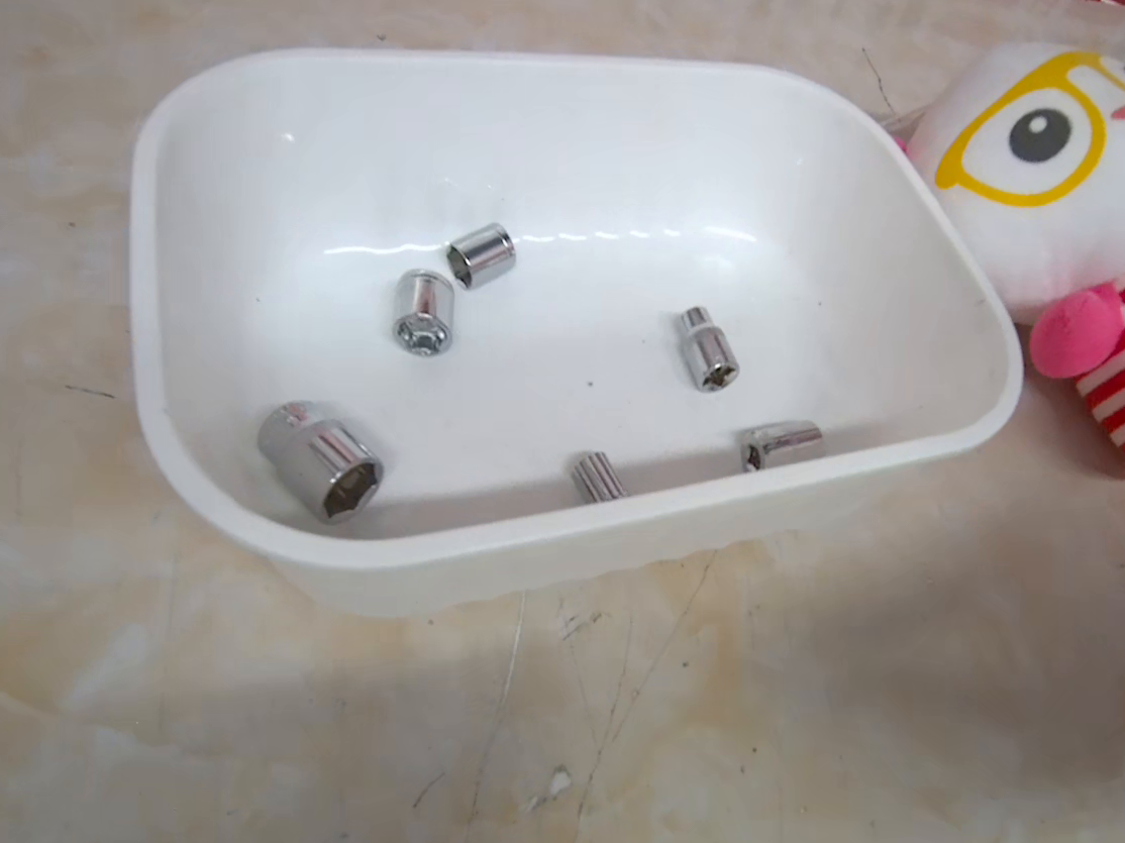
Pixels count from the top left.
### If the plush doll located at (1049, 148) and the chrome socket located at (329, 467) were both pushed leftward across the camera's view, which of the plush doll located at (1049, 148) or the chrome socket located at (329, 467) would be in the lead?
the chrome socket

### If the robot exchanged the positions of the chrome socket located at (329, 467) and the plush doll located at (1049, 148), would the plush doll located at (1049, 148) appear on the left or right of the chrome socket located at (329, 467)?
left

